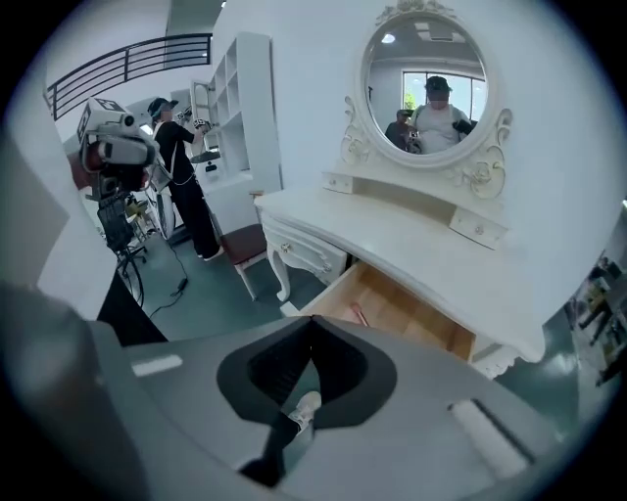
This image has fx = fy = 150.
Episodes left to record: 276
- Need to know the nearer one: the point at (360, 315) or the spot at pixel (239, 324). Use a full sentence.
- In this photo, of the point at (360, 315) and the spot at pixel (239, 324), the one closer to the camera is the point at (360, 315).
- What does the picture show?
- A wrist or gripper camera's view of a white vanity table with an open drawer, in a room with a person and a robot arm.
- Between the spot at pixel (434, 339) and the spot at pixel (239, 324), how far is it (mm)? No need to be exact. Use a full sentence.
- The real-world distance between the spot at pixel (239, 324) and the spot at pixel (434, 339) is approximately 1111 mm.
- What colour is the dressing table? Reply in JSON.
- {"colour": "white"}
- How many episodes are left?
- There are 276 episodes left to record.
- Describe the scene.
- A fisheye view from a gripper shows an ornate white dressing table with an oval mirror and an open drawer holding a small reddish object. To the left, a person in dark clothes stands by a white shelving unit, near a robot arm. People are reflected in the mirror, and the floor is greenish.
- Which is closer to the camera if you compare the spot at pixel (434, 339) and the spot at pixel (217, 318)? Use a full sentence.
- From the camera's viewpoint, the closer of the spot at pixel (434, 339) and the spot at pixel (217, 318) is the spot at pixel (434, 339).
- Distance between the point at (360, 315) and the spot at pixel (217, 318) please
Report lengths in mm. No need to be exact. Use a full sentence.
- The distance of the point at (360, 315) from the spot at pixel (217, 318) is about 1109 mm.
